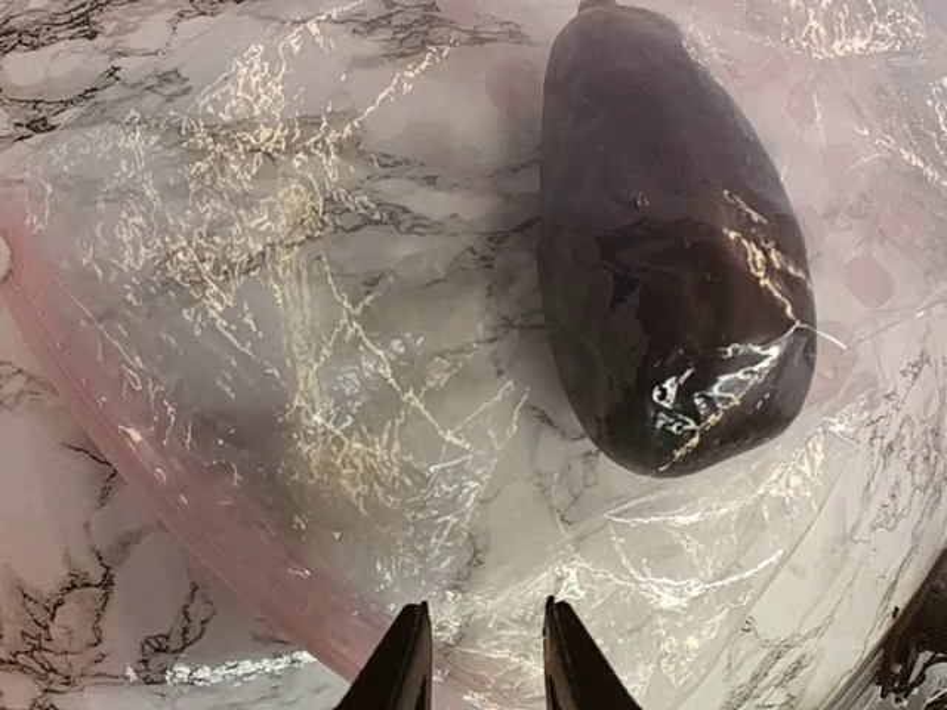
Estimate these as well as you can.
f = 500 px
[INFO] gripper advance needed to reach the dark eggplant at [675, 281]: 2.9 centimetres
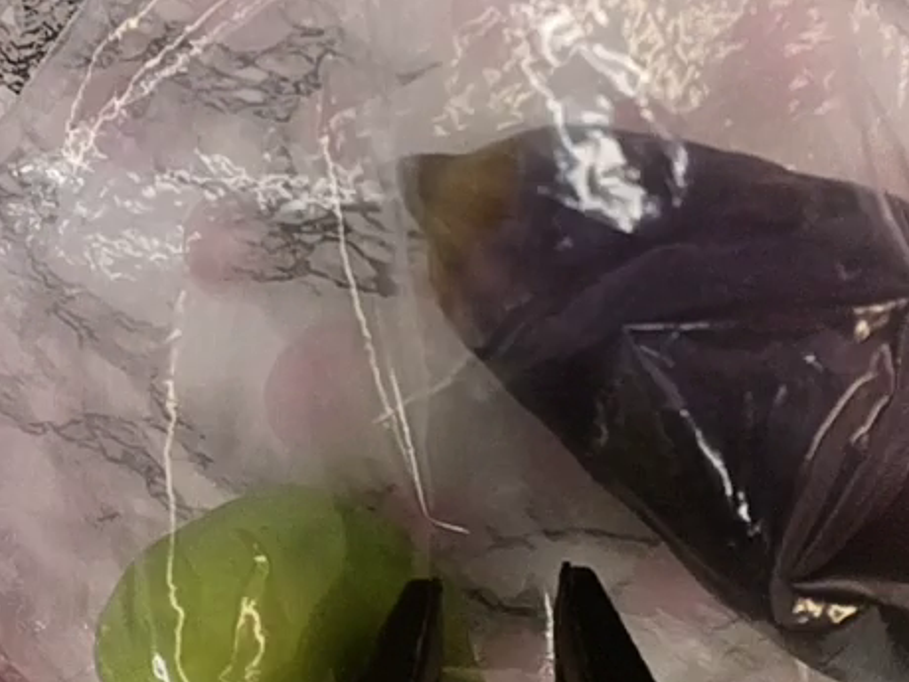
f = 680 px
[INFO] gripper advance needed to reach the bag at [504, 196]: 7.2 centimetres
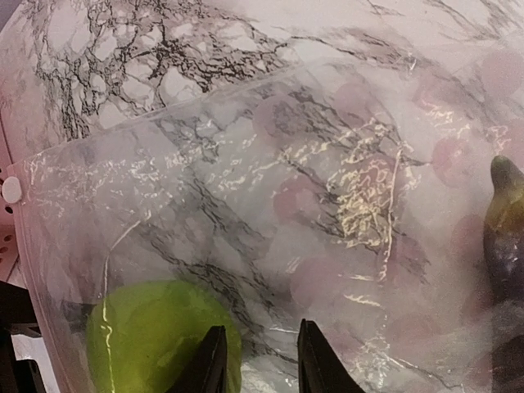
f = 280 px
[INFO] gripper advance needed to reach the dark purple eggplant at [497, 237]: 2.4 centimetres
